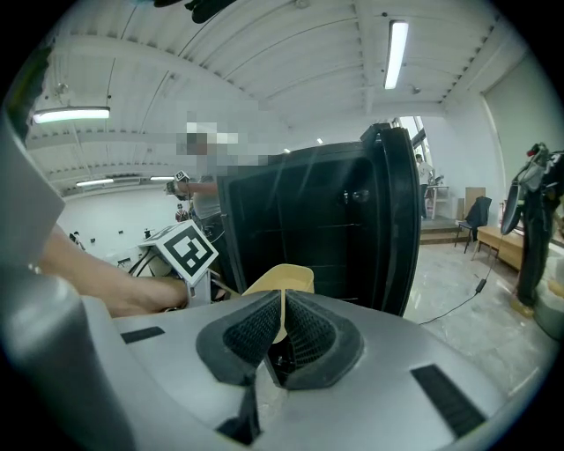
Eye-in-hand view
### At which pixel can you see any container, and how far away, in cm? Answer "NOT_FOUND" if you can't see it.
x=290, y=277, 31.5 cm

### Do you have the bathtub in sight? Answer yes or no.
no

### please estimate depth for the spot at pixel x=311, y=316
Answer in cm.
Its depth is about 7.4 cm.

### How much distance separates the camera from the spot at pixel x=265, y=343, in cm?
That's 8.1 cm.

